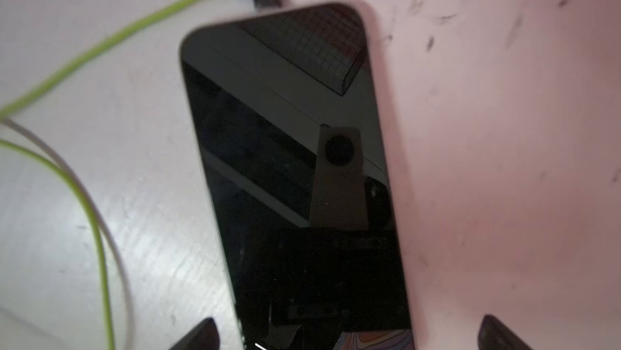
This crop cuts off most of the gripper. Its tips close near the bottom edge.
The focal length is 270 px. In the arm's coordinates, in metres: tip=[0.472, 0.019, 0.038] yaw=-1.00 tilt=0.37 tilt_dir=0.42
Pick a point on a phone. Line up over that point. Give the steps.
Phone: pixel (277, 72)
Going straight down, the gripper lands at: (349, 301)
Error right in the picture ≈ -0.029 m
Error up in the picture ≈ 0.088 m
Picture right, in the arm's axes = (cos(yaw), sin(yaw)) = (cos(-1.00), sin(-1.00)) = (0.540, -0.841)
Picture up, in the arm's axes = (-sin(yaw), cos(yaw)) = (0.841, 0.540)
Move = error right * picture right + error up * picture up = -0.029 * (0.540, -0.841) + 0.088 * (0.841, 0.540) = (0.058, 0.072) m
Target = tip + move = (0.472, 0.019) + (0.058, 0.072) = (0.530, 0.091) m
Distance to move = sqrt(0.058^2 + 0.072^2) = 0.092 m
Already lined up (within 0.02 m)? 0.092 >= 0.02, so no
